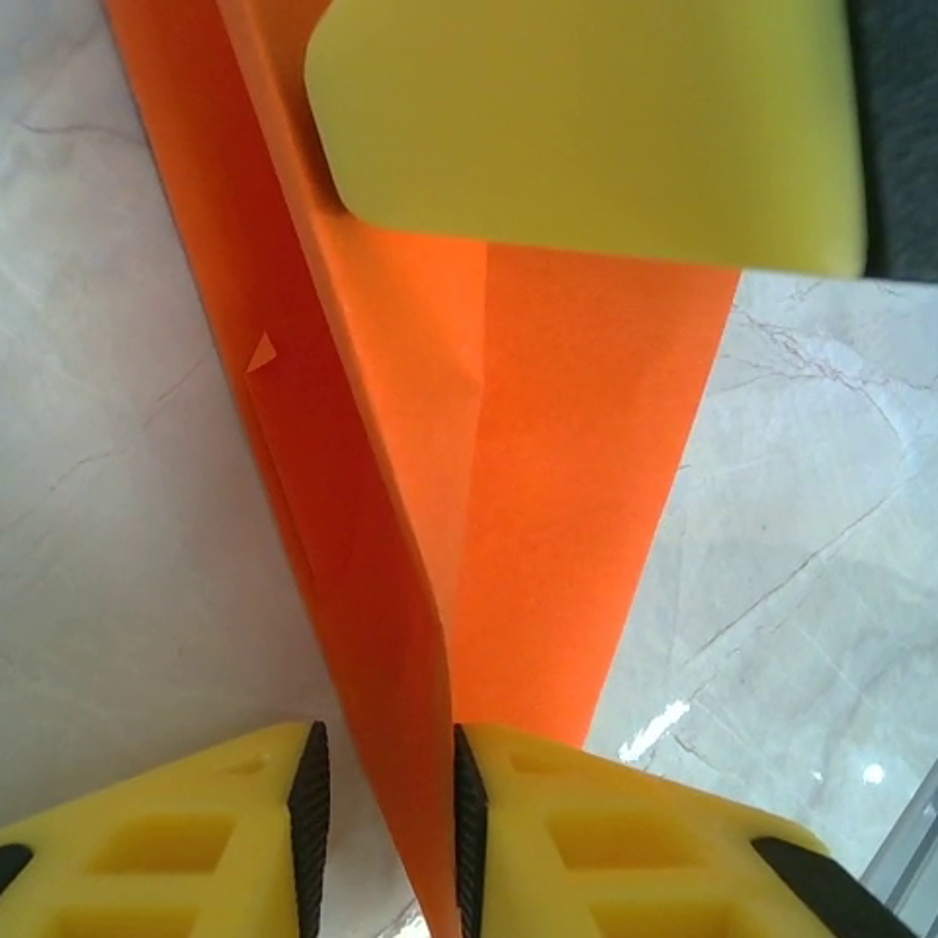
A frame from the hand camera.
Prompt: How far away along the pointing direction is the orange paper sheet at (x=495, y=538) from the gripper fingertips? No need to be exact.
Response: 3 cm from the fingertips.

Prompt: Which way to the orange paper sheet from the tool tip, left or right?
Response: For the orange paper sheet, it's right.

